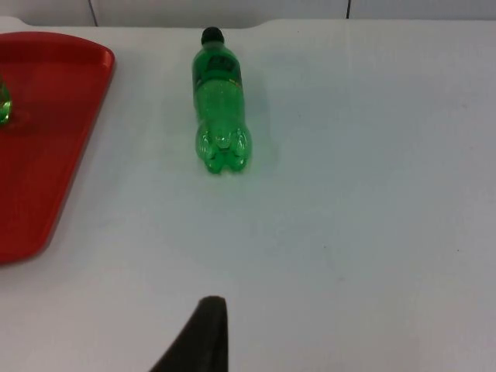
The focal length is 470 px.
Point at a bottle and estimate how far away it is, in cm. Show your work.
Position in the image: (222, 136)
Opposite edges: (193, 101), (243, 98)
Span in pixels = √((243 - 193)² + (101 - 98)²) = 50 px
True span ≈ 5.8 cm
Depth = focal length · true span / span in pixels = 470 · 5.8 / 50 = 54.5 cm
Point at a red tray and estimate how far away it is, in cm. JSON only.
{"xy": [56, 74], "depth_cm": 65.3}
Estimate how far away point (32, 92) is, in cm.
62.9
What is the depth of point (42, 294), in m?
0.438
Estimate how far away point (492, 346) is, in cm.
38.9
